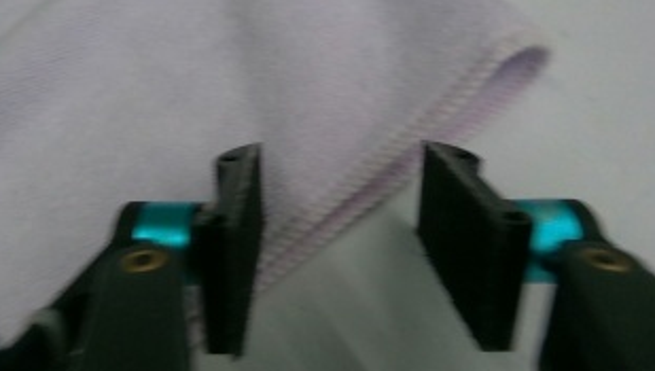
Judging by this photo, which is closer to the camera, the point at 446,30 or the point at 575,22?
the point at 446,30

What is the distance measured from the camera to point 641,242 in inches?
4.33

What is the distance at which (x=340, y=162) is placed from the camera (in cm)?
11.6

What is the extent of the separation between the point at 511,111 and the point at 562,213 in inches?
2.05

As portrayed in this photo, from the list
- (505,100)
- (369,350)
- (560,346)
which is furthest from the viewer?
(505,100)

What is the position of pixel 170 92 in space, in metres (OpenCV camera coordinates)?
(-0.044, -0.026, 0.125)

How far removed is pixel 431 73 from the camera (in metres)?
0.11

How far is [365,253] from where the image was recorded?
0.354 feet

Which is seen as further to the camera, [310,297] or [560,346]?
[310,297]

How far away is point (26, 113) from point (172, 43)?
0.149 feet

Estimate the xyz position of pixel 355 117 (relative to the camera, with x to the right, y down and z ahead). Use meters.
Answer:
(0.007, -0.018, 0.122)

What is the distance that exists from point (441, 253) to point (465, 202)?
0.051 feet

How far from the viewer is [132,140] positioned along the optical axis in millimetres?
119

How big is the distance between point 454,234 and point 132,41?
108 mm

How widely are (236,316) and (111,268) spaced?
2.2 centimetres

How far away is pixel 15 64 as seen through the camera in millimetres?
129

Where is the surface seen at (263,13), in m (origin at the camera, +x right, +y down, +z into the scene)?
(-0.019, -0.052, 0.137)

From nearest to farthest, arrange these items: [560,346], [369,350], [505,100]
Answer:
[560,346], [369,350], [505,100]

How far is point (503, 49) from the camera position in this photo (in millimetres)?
106

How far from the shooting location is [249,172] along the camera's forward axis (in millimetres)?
87

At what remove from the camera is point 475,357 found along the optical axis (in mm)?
98

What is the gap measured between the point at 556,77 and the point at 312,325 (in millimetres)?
94

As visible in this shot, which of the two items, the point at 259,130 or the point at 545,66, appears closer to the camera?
the point at 259,130
